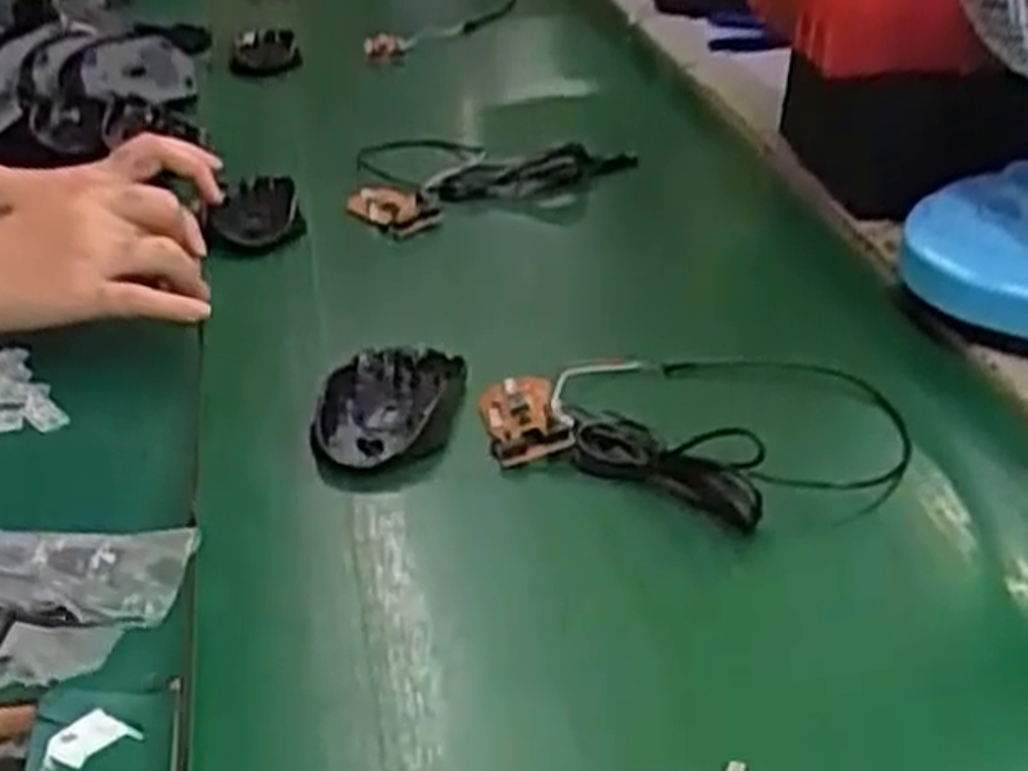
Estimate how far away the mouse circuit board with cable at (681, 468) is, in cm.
62.5
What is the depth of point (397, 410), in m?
0.653
